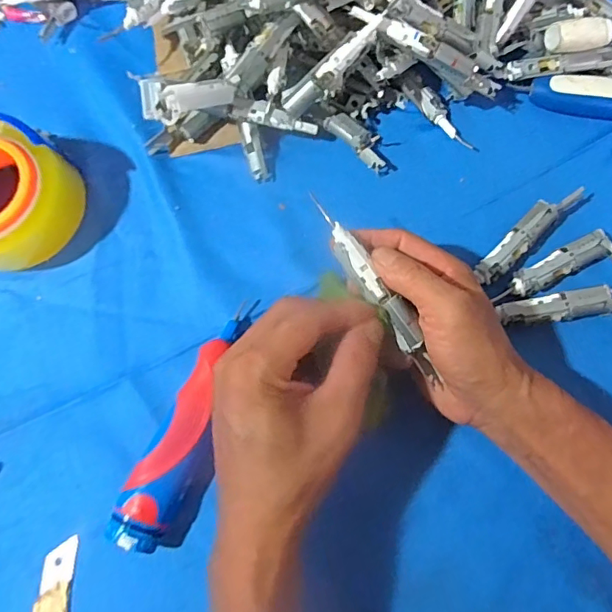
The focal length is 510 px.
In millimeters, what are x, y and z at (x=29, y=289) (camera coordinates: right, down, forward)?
(-200, -21, 433)

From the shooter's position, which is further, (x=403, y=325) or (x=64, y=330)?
(x=64, y=330)

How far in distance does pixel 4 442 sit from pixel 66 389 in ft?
0.15

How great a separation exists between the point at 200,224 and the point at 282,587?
0.26 m

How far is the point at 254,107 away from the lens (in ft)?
1.31

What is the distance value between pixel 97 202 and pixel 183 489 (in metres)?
0.23

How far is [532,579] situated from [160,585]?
23.0 cm

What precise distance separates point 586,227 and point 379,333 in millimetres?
205

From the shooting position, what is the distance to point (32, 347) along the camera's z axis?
1.387 ft

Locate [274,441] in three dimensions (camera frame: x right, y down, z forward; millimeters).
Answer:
(-11, 62, 274)

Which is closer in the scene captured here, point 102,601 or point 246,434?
point 246,434

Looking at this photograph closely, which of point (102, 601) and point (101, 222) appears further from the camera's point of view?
point (101, 222)

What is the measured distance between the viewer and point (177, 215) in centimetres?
42.7

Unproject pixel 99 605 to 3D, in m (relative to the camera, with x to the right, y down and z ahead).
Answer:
(-0.117, 0.173, 0.373)

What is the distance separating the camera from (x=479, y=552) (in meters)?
0.34

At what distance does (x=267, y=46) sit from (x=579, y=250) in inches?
11.39

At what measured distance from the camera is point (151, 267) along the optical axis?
0.42 metres

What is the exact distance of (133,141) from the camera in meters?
0.45

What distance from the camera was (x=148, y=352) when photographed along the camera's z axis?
40.6 centimetres

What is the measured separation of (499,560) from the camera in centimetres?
33.7

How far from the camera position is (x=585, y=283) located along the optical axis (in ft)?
1.21

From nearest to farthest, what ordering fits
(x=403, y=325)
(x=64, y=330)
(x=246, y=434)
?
1. (x=246, y=434)
2. (x=403, y=325)
3. (x=64, y=330)

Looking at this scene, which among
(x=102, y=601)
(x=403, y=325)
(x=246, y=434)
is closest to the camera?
(x=246, y=434)
